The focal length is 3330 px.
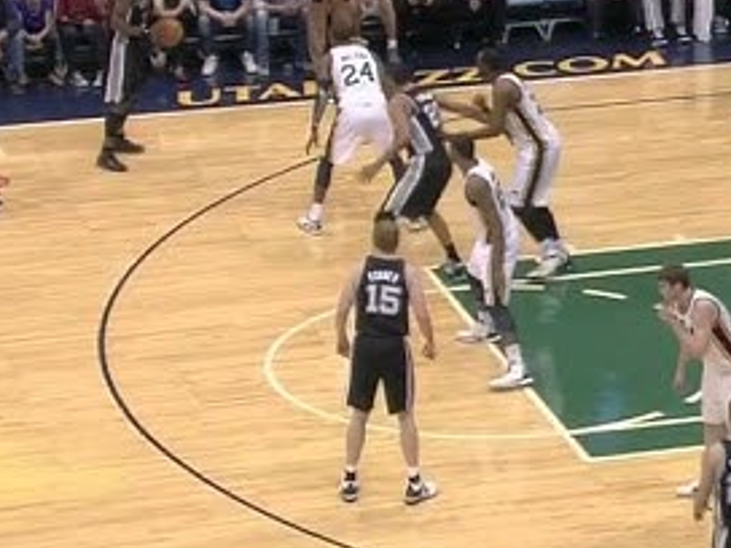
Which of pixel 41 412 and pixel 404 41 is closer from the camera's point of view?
pixel 41 412

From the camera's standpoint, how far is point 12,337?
886 inches

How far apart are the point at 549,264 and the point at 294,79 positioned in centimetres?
614

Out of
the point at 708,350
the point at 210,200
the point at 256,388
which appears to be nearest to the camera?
the point at 708,350

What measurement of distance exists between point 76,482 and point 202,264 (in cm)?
412

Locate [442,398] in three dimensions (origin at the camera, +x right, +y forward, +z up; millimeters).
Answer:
(484, 21096, -790)

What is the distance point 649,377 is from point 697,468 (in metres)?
1.73

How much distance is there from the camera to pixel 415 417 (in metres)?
20.4

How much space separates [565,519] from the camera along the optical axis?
62.6 feet

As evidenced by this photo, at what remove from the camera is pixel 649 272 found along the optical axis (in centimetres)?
2324

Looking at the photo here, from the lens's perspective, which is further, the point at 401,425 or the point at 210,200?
the point at 210,200

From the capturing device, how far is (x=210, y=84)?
28.9 metres

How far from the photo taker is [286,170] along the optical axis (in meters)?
26.1

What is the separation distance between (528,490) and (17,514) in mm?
2967

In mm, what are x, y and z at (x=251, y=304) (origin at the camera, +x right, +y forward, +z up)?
(-781, 22929, -211)

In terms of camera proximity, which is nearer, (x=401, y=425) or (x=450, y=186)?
(x=401, y=425)

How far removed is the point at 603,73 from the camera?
28.7 m

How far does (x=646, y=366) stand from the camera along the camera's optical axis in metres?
21.5

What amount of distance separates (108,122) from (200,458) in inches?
260

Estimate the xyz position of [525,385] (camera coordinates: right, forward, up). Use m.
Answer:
(1.02, 21.26, -0.71)

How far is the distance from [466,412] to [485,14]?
944cm

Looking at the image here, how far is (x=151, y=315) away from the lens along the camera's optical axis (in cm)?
2280

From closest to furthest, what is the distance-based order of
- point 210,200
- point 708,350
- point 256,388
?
1. point 708,350
2. point 256,388
3. point 210,200
